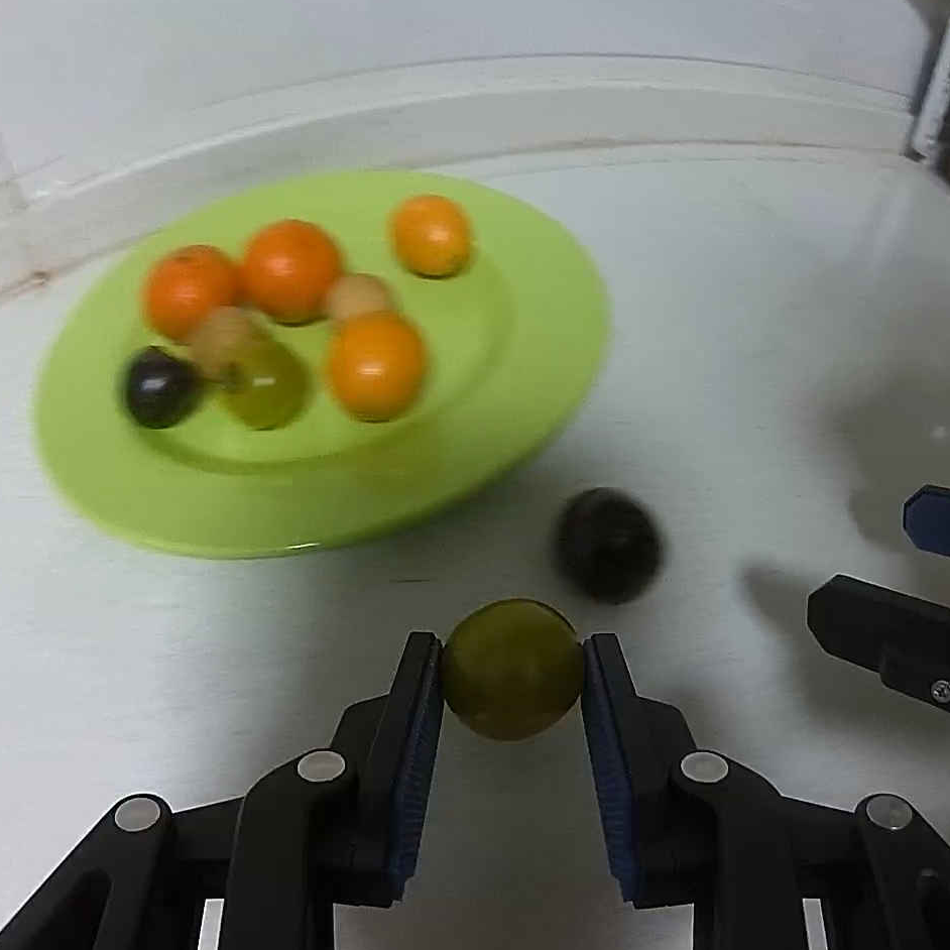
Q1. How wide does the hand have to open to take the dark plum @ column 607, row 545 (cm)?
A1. Around 2.9 cm

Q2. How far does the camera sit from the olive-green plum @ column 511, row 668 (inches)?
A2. Around 4.1 in

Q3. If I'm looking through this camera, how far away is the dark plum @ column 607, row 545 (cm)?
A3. Around 14.8 cm

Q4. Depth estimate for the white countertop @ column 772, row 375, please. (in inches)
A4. Around 8.7 in

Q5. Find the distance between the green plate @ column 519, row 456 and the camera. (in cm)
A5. Around 16.4 cm

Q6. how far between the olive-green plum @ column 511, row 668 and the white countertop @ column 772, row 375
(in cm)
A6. Around 17.0 cm

